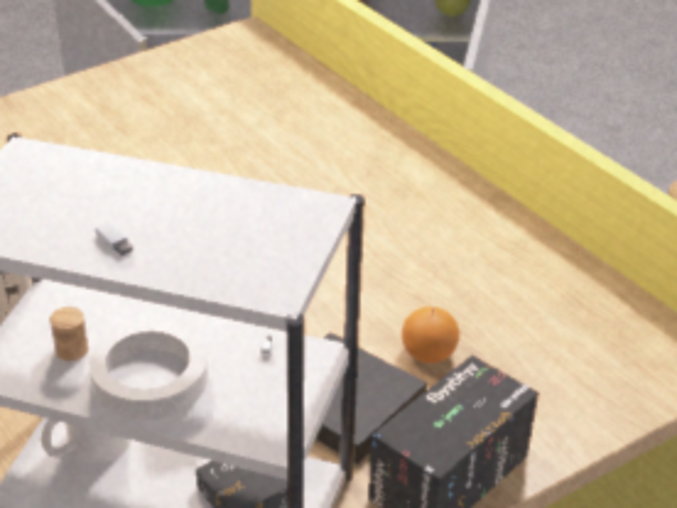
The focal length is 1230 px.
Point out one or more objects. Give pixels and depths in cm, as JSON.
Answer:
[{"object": "box", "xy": [450, 447], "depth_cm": 114.6}, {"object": "cylinder", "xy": [69, 332], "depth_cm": 108.0}]

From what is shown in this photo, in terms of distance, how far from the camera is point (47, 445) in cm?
117.4

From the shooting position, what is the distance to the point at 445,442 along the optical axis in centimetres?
115.1

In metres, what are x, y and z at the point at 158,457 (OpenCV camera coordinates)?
(-0.183, 0.207, 1.229)

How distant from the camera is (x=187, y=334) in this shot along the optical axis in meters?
1.097

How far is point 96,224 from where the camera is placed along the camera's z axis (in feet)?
3.259

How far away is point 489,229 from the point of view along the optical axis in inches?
61.99

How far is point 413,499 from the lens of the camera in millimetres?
1158

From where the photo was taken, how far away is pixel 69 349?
1092mm

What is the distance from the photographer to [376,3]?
94.44 inches

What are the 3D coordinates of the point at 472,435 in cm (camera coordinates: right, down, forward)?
(12.5, 17.0, 116.0)
